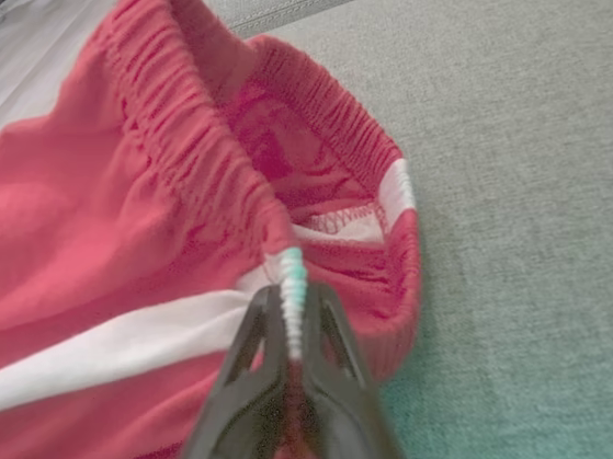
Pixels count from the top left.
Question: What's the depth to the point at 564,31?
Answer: 21.6 centimetres

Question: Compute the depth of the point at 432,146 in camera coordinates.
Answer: 18.7 centimetres

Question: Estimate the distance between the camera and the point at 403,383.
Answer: 12.9 centimetres

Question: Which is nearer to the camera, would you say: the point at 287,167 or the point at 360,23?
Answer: the point at 287,167

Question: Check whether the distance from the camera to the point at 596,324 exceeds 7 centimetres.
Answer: yes

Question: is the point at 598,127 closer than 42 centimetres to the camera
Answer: yes

